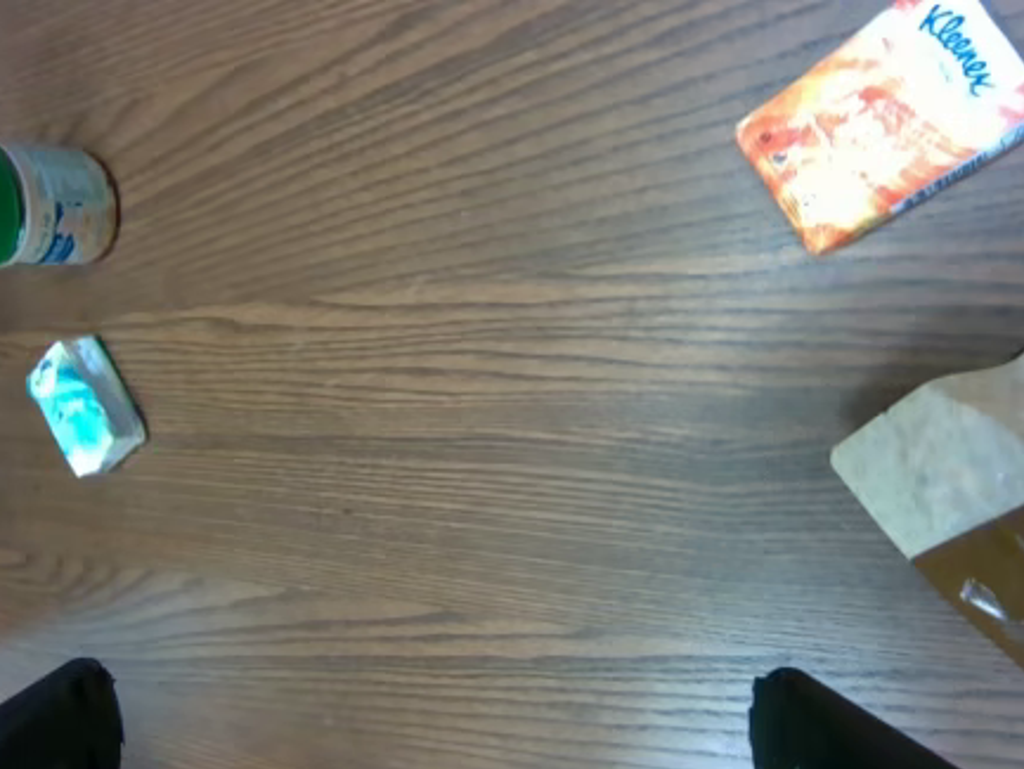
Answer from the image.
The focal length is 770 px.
The way the orange pack located at (892, 124) must go, vertically in the frame, to land at the teal pack located at (86, 403) is down.
Distance to the camera of the teal pack located at (86, 403), compared with the orange pack located at (892, 124): farther.
The horizontal direction the teal pack located at (86, 403) must move in the image to reach the orange pack located at (892, 124) is right.
